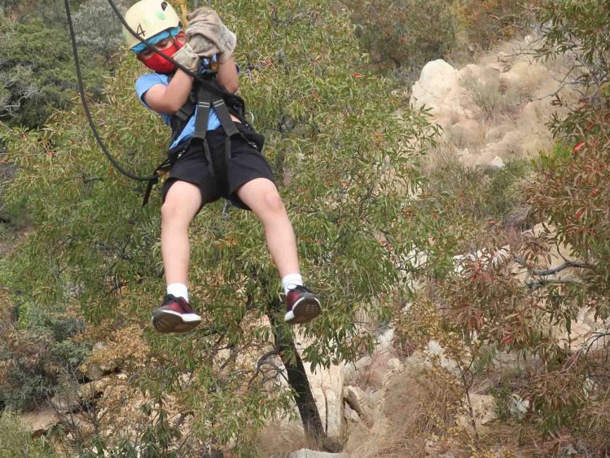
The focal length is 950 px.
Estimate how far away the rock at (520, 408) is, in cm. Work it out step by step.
Endpoints: (519, 395), (519, 419)
Real size ≈ 24.2 cm
Size in pixels = 419 - 395 = 24 px
Distance from the camera = focal length × real size / size in pixels = 950 × 24.2 / 24 = 957.9 cm
